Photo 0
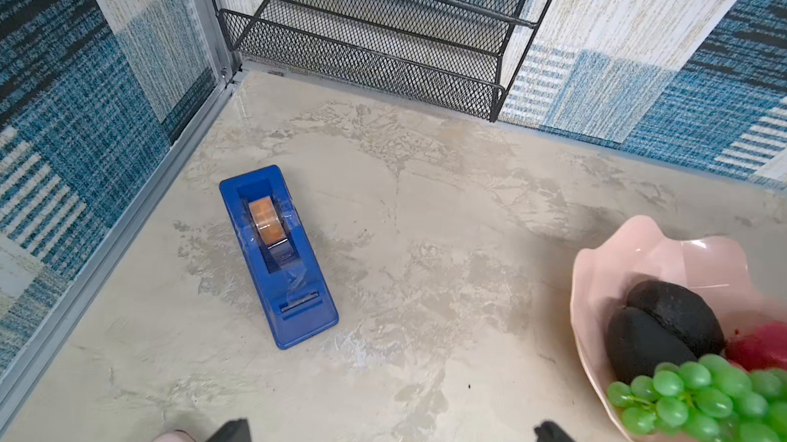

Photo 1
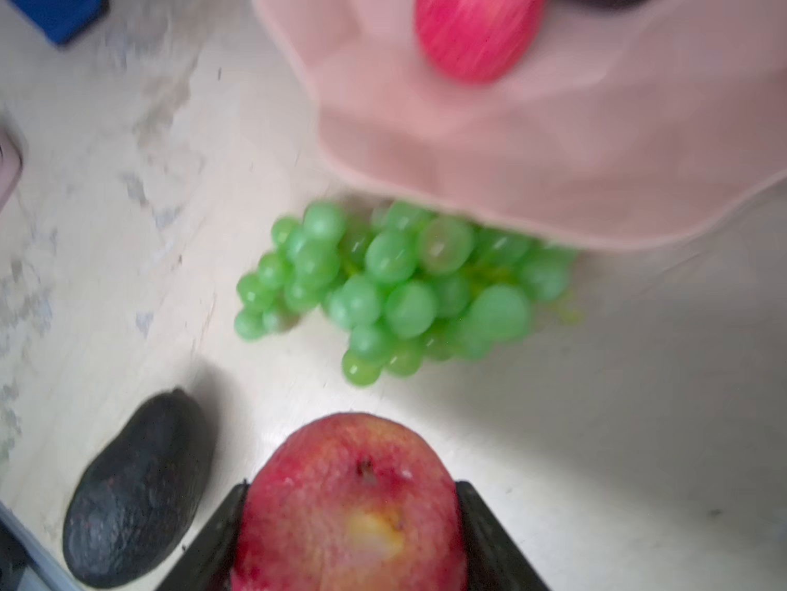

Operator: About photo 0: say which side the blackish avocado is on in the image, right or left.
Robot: Right.
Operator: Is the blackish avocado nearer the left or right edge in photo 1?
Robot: Left.
